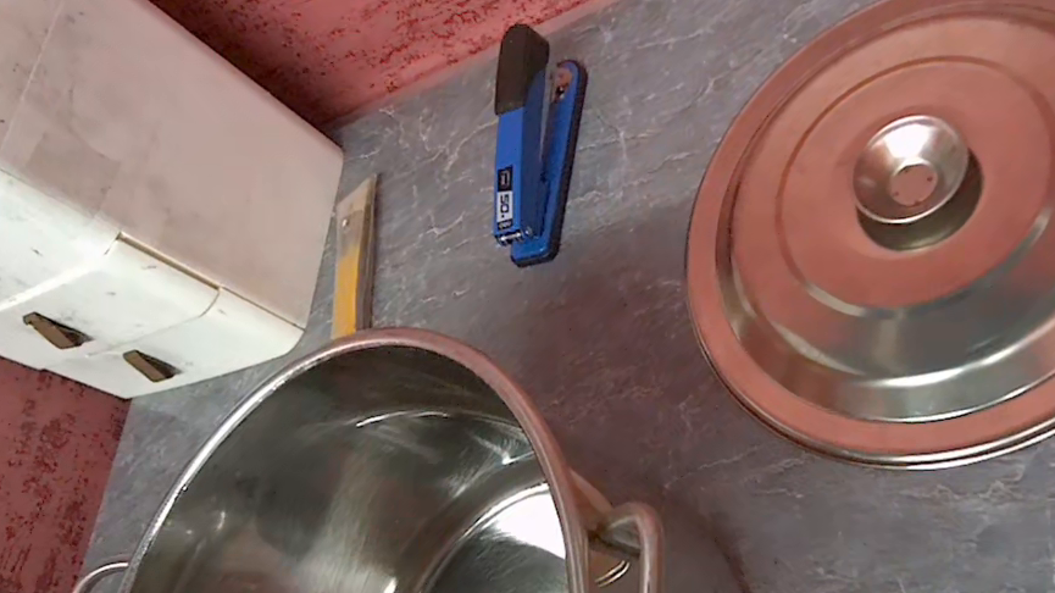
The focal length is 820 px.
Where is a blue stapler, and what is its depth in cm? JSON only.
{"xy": [543, 93], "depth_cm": 56.6}
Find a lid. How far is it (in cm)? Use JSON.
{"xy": [965, 189], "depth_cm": 39.0}
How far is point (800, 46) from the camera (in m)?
0.508
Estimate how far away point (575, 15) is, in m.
0.637
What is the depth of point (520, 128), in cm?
54.6
